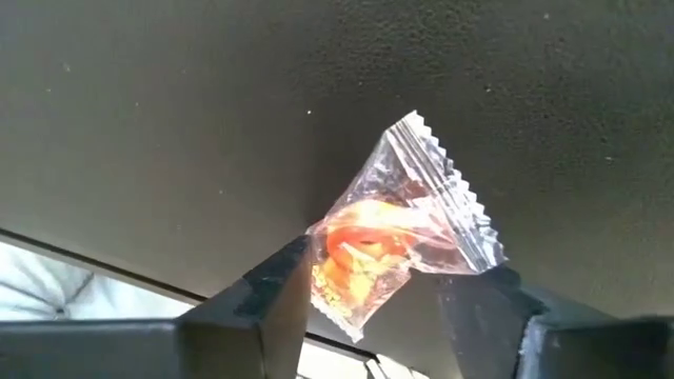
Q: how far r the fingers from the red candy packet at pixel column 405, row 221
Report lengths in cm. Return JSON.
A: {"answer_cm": 2.9}
